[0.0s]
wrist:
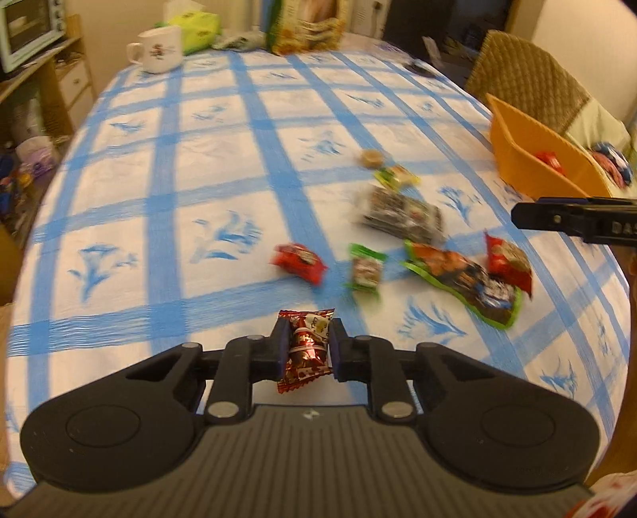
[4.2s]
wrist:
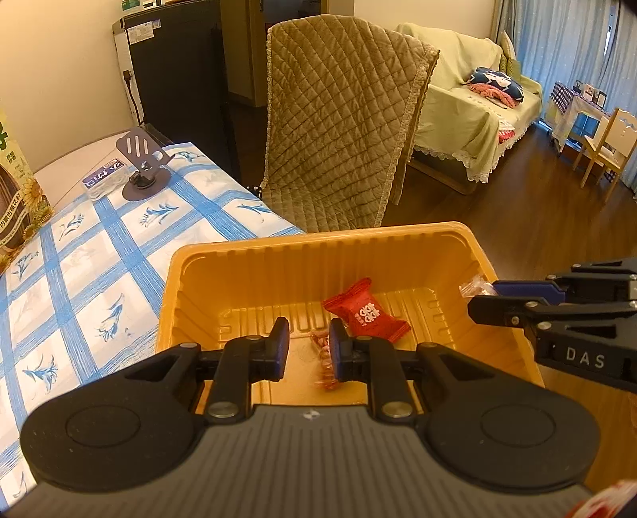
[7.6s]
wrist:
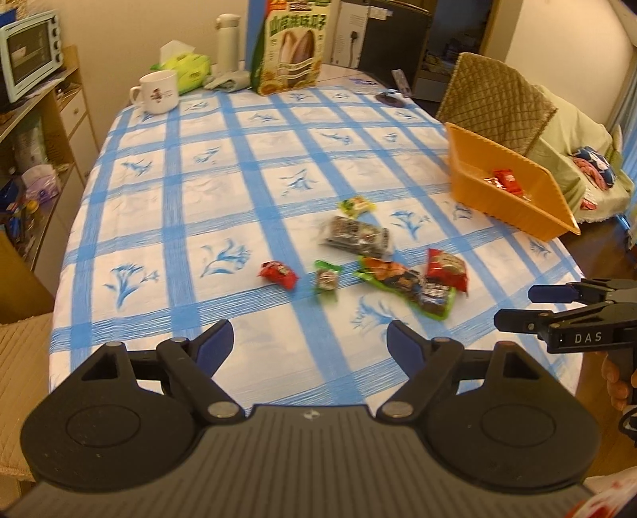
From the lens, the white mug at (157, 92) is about 19.1 in away.
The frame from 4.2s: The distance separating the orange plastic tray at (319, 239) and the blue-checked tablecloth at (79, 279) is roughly 12.0 in.
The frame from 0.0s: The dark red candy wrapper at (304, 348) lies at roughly 5.2 in from the camera.
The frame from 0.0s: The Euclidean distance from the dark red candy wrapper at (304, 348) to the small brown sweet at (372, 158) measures 9.1 in.
